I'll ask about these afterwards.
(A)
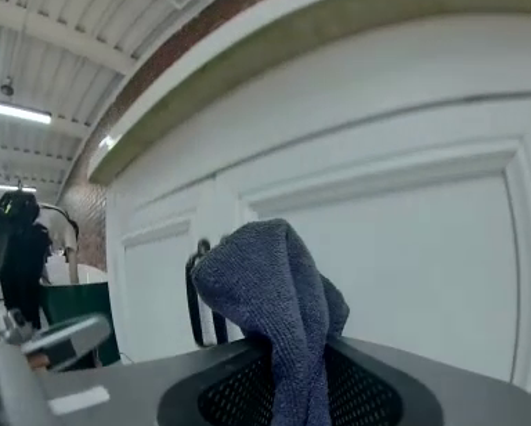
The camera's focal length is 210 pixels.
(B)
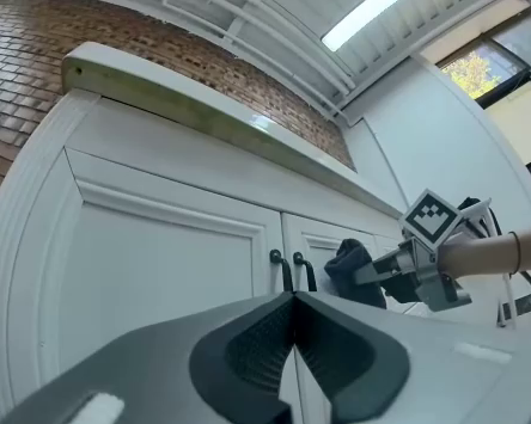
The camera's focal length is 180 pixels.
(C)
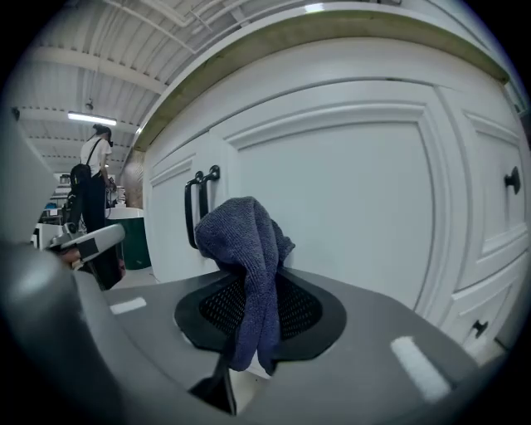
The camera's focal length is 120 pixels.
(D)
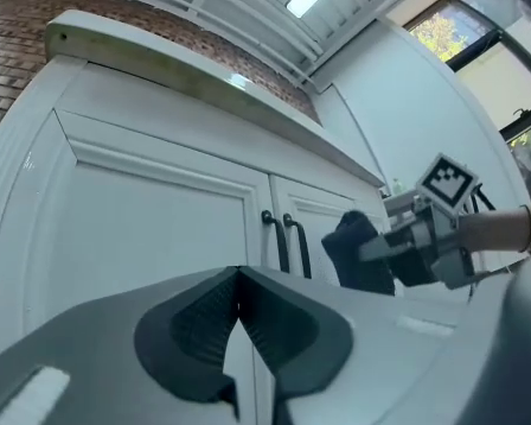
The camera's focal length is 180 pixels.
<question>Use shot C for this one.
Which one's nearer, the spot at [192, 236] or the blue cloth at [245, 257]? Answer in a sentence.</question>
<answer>The blue cloth at [245, 257] sits closer.</answer>
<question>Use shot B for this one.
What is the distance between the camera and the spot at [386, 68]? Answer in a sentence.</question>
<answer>Its depth is about 155.3 centimetres.</answer>
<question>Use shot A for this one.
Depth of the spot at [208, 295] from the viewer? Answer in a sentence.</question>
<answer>Its depth is about 9.4 centimetres.</answer>
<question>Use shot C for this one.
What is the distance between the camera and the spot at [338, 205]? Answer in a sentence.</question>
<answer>Its depth is about 9.8 centimetres.</answer>
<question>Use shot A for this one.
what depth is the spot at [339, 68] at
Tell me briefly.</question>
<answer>Roughly 15.4 centimetres.</answer>
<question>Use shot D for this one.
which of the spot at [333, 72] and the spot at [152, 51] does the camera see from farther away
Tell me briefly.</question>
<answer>The spot at [333, 72].</answer>
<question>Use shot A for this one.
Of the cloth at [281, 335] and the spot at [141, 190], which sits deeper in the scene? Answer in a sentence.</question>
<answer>The spot at [141, 190] sits farther back.</answer>
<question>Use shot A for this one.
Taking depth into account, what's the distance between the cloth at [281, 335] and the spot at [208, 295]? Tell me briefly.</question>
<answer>About 3.9 centimetres, straight-line.</answer>
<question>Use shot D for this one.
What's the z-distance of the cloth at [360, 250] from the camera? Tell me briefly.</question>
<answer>24.5 centimetres or so.</answer>
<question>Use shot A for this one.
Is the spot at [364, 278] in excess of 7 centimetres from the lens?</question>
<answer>Yes</answer>
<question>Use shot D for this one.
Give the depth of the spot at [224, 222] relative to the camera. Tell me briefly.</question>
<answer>Close to 19.4 centimetres.</answer>
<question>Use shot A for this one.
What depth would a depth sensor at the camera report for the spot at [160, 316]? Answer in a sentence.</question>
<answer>I'd estimate 26.4 centimetres.</answer>
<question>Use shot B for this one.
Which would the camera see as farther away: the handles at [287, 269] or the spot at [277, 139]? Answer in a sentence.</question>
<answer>The more distant is the spot at [277, 139].</answer>
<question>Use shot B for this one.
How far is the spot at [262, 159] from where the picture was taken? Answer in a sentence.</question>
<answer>The depth is 29.0 centimetres.</answer>
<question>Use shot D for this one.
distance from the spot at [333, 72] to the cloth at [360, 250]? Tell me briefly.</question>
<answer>roughly 251.5 centimetres</answer>
